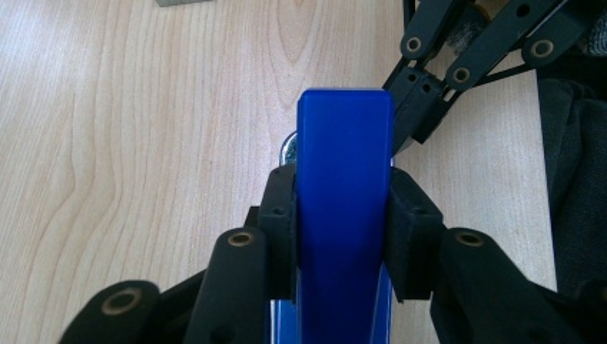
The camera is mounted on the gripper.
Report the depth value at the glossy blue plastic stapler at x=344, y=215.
71 mm.
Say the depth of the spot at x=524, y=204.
152 mm.
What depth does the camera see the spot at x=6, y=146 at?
181 mm.
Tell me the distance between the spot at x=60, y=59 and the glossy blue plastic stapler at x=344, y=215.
216 mm.
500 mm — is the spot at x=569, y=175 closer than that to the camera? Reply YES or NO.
YES.
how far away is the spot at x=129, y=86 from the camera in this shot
184 mm.
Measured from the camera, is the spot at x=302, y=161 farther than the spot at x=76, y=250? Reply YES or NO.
NO.
